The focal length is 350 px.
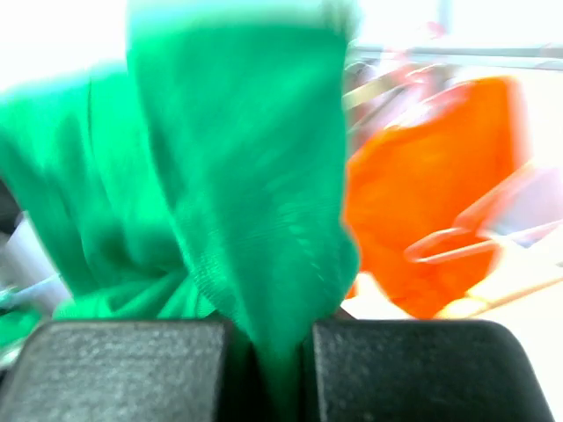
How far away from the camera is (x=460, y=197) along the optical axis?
66.4cm

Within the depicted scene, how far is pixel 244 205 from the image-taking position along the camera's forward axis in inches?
3.44

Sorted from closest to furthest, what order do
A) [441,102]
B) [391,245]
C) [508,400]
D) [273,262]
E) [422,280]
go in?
1. [508,400]
2. [273,262]
3. [441,102]
4. [391,245]
5. [422,280]

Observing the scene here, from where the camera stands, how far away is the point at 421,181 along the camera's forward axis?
23.26 inches

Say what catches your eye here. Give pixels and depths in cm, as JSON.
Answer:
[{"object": "t-shirt", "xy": [246, 175], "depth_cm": 8.9}, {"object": "orange garment", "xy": [431, 211], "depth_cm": 64.5}]

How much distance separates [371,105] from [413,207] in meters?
0.192

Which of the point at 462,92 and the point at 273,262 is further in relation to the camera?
the point at 462,92

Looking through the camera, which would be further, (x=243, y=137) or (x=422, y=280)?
(x=422, y=280)

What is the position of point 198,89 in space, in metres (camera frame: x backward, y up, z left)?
(-0.092, 0.034, 0.023)

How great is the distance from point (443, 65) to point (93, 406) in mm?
523

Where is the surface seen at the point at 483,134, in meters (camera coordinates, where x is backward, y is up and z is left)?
(-0.615, 0.144, -0.357)

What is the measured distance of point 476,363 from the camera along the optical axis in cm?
3.2

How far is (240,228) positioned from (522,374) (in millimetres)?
65

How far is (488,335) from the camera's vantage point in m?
0.033

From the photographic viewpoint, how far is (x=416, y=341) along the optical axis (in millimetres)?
33

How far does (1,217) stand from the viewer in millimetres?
264

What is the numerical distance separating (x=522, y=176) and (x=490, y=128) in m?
0.216

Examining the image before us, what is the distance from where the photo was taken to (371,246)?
0.614 meters
